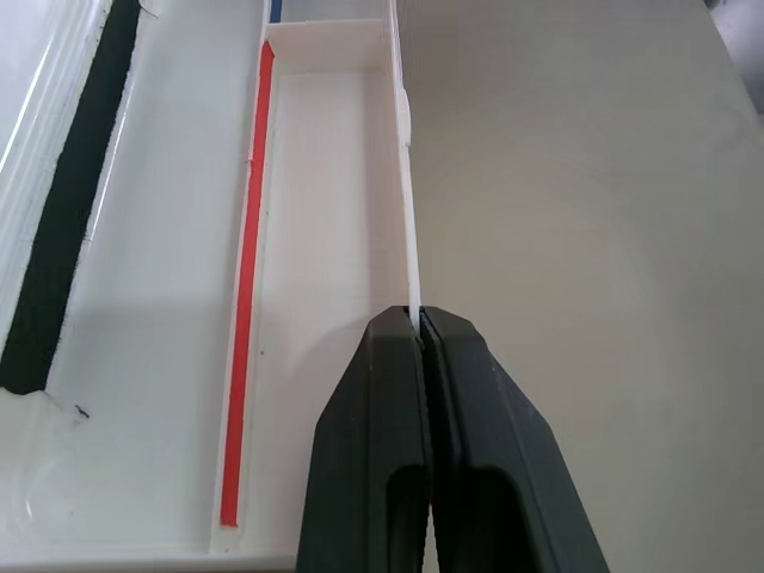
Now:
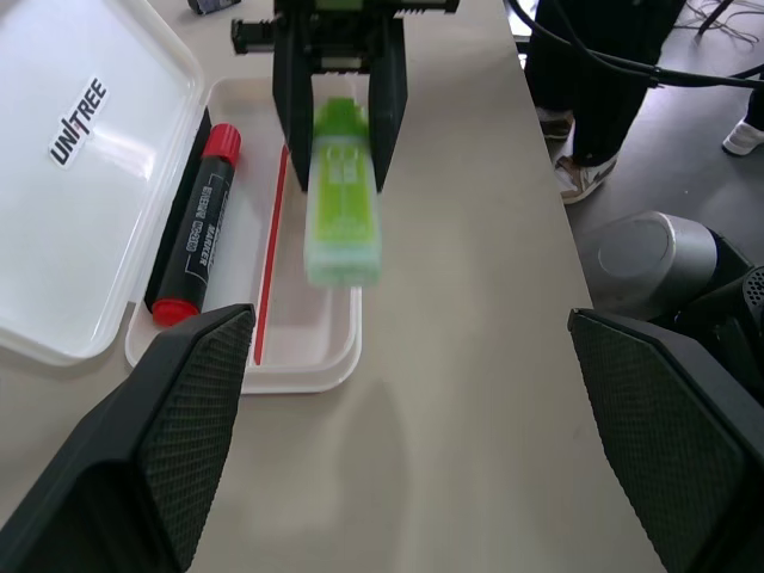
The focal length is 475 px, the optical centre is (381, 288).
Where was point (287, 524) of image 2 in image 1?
out of view
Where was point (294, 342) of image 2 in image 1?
hidden
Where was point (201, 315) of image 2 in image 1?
on the gripper
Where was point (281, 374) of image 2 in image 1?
hidden
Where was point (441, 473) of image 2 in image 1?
out of view
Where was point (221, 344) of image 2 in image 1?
on the gripper
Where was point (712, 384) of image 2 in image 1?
on the gripper
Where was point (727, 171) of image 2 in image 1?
out of view
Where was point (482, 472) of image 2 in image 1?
out of view
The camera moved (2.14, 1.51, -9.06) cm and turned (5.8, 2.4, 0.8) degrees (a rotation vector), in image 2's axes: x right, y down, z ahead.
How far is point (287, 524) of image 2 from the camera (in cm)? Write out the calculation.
In image 1: out of view, so can't triangulate
Depth by eye ≈ 14.9 cm
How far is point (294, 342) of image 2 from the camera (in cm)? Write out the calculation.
In image 1: hidden, so can't triangulate
Depth by eye ≈ 18.7 cm
